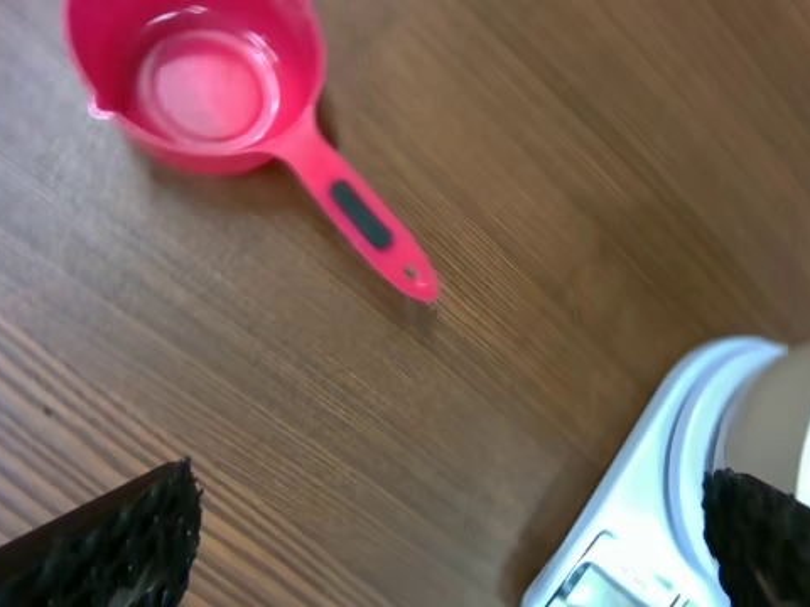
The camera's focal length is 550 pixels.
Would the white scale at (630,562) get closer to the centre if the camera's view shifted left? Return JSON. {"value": "no"}
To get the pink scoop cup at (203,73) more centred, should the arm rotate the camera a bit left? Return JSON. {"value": "yes"}
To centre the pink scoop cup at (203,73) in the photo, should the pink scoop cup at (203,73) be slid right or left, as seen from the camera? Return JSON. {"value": "right"}
